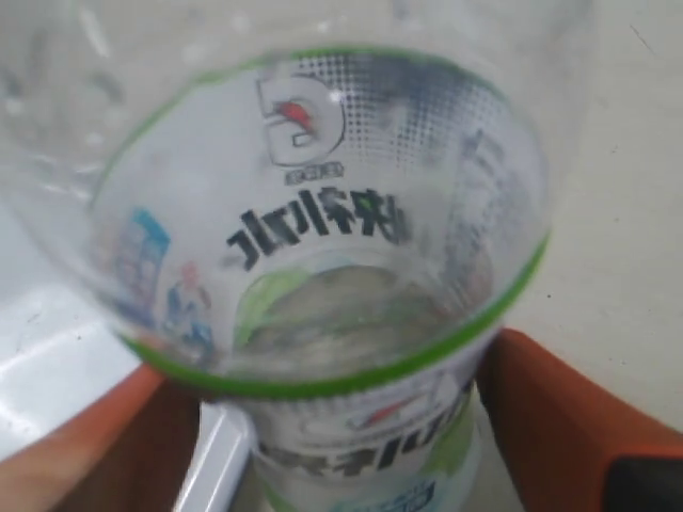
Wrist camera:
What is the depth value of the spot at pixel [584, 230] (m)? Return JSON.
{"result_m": 0.230}
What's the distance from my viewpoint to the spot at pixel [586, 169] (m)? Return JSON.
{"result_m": 0.253}
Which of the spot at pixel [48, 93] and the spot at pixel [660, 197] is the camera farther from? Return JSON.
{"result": "spot at pixel [48, 93]"}
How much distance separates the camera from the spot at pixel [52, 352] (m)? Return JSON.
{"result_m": 0.225}
